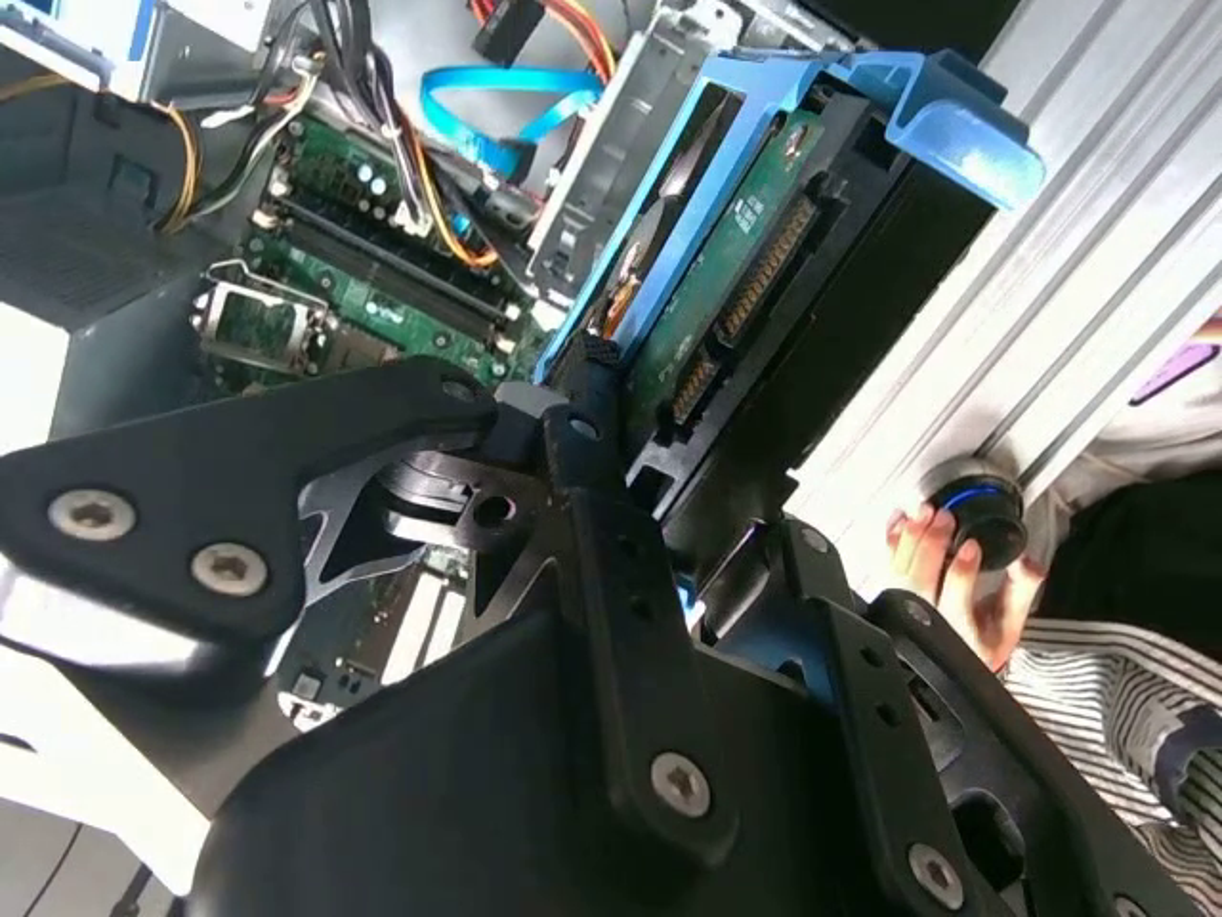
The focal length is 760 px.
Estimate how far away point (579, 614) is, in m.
0.079
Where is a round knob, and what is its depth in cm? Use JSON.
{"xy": [982, 497], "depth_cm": 49.0}
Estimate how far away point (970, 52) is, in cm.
24.4
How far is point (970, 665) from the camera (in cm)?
10.9
